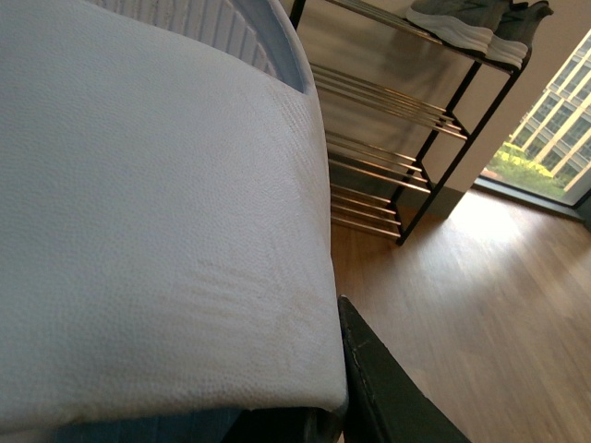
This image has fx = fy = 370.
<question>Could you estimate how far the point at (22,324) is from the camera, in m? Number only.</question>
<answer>0.062</answer>
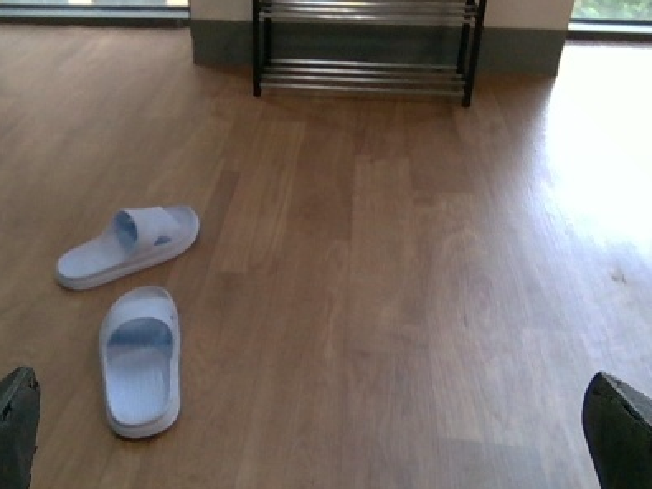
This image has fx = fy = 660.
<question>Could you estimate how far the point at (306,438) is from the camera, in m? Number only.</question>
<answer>0.713</answer>
